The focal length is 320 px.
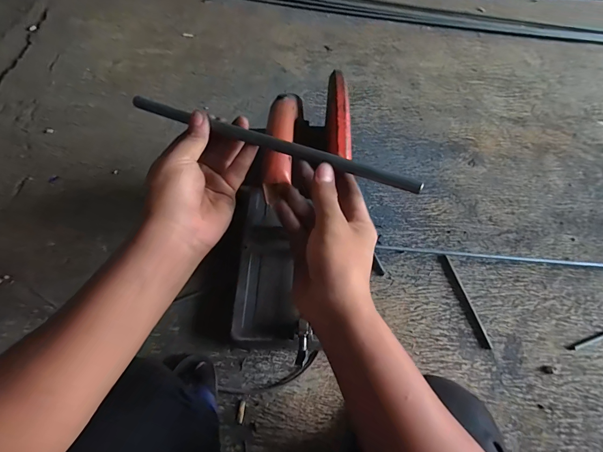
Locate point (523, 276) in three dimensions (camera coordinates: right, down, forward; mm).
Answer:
(591, 134, 815)

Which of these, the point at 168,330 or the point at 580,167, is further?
the point at 580,167

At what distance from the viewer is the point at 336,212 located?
10.03 inches

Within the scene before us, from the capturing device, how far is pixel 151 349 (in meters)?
0.770

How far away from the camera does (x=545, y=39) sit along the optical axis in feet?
4.373

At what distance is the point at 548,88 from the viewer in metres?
1.203

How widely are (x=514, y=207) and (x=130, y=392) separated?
1.026 metres

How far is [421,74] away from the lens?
4.068ft

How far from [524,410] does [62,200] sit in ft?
4.552

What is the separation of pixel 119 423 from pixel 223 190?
0.847 feet

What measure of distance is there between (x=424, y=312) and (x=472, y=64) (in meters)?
1.052

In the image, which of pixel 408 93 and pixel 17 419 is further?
pixel 408 93

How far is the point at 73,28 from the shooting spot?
53.32 inches

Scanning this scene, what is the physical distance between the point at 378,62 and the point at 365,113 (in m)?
0.298

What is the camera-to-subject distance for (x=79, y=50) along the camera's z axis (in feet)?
4.156

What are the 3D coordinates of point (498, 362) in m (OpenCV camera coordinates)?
(0.462, 0.321, 0.720)

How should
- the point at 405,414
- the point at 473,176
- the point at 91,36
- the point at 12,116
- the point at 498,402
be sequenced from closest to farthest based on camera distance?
the point at 405,414, the point at 498,402, the point at 473,176, the point at 12,116, the point at 91,36

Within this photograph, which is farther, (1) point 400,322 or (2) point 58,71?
(2) point 58,71

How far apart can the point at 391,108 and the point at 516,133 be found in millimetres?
437

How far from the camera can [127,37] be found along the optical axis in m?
1.310

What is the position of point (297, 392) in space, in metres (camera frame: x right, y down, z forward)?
(-0.005, 0.368, 0.706)

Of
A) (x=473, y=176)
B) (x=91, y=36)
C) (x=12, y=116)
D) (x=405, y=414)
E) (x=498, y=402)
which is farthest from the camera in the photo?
(x=91, y=36)

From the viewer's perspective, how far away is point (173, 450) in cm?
35.7
